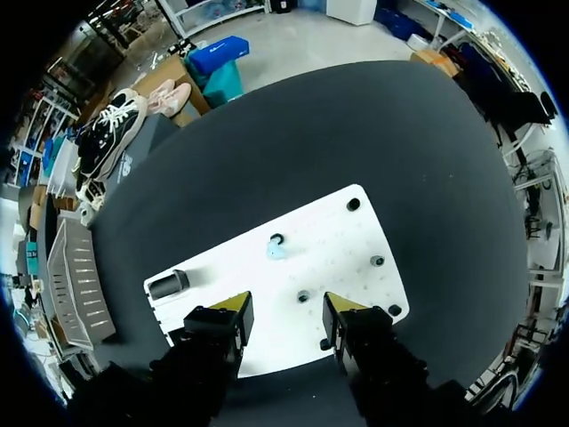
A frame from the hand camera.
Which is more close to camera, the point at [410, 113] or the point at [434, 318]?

the point at [434, 318]

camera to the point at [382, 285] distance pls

16.7 centimetres

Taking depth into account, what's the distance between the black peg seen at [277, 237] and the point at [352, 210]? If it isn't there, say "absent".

7.6 centimetres

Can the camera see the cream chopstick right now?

nope

